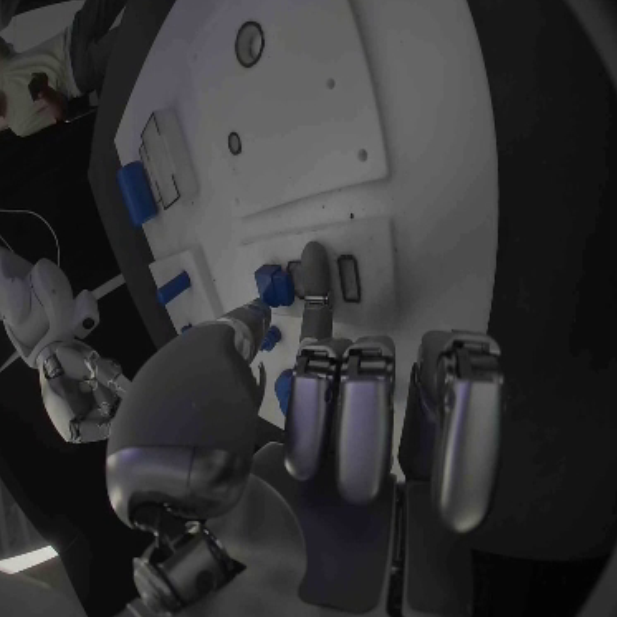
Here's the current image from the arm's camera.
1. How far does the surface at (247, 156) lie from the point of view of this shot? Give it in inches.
5.0 inches
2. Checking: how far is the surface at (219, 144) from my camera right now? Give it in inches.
5.2 inches
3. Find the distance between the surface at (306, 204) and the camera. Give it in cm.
13.1 centimeters
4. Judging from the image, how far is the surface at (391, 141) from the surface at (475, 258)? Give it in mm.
61 millimeters
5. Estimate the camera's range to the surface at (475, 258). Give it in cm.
9.5 centimeters
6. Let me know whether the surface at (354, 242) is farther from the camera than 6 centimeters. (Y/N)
Y
